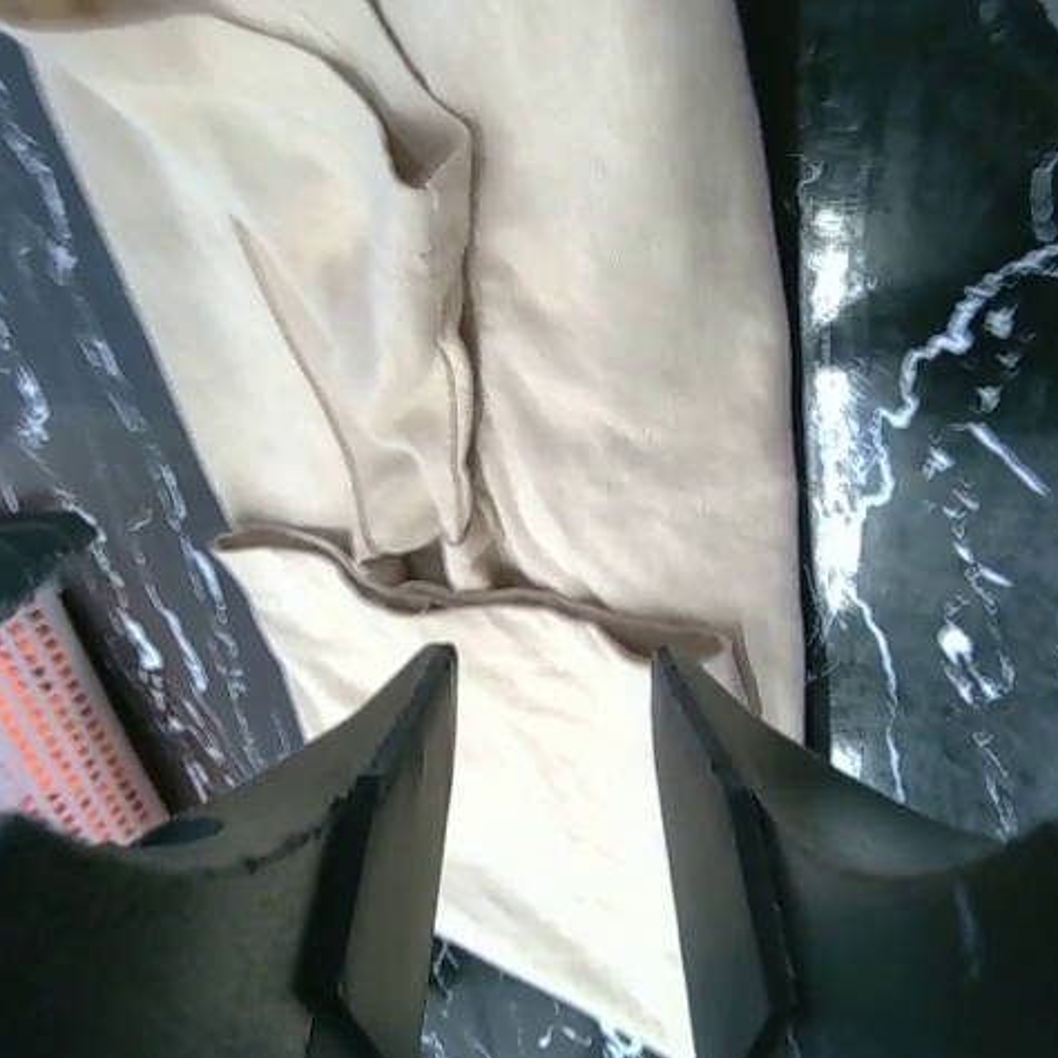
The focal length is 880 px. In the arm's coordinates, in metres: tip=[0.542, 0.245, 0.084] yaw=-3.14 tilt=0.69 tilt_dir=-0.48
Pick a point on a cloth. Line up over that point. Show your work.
Cloth: at (443, 246)
Going straight down, the gripper lands at: (731, 498)
Error right in the picture ≈ -0.074 m
Error up in the picture ≈ 0.046 m
Picture right, in the arm's axes = (cos(yaw), sin(yaw)) = (cos(-3.14), sin(-3.14)) = (-1.000, -0.002)
Picture up, in the arm's axes = (-sin(yaw), cos(yaw)) = (0.002, -1.000)
Move = error right · picture right + error up · picture up = -0.074 · (-1.000, -0.002) + 0.046 · (0.002, -1.000) = (0.074, -0.046) m
Goal = tip + move = (0.542, 0.245) + (0.074, -0.046) = (0.616, 0.199) m
Length of the move = √(0.074² + (-0.046)²) = 0.087 m
Lined up before moving (within 0.02 m)? 0.087 ≥ 0.02, so no
